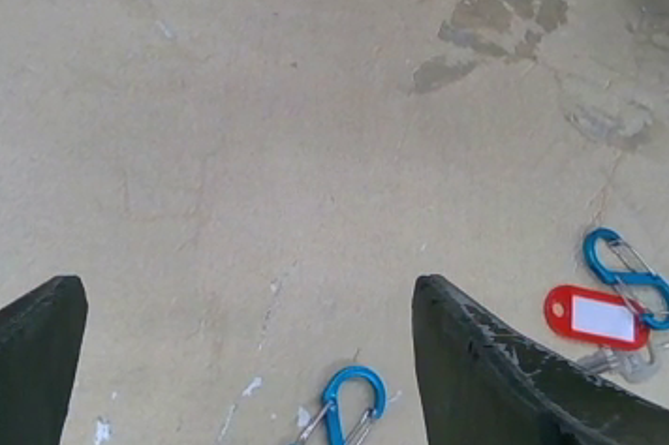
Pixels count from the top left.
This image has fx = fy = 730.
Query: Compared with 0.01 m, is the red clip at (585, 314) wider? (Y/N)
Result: Y
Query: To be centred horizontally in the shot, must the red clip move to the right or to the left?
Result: left
